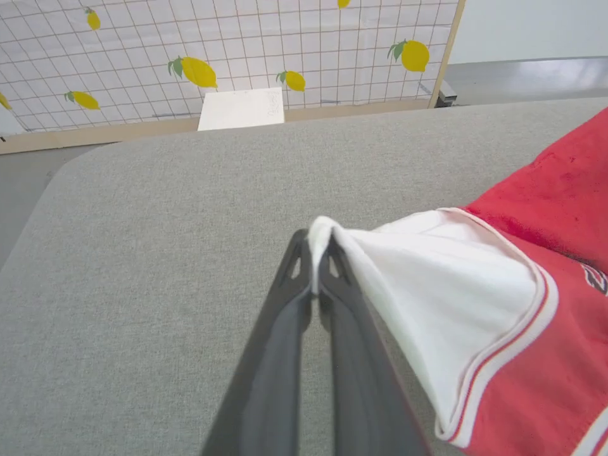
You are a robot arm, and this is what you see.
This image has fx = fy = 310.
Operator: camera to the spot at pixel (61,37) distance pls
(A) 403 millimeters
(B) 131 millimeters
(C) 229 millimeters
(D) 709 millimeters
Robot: (D)
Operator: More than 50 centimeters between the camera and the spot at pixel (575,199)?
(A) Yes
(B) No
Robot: (B)
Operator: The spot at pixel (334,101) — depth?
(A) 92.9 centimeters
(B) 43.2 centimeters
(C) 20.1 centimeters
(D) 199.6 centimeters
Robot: (A)
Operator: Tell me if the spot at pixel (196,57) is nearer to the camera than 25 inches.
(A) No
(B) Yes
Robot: (A)
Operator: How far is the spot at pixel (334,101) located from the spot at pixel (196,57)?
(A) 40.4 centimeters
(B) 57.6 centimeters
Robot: (A)
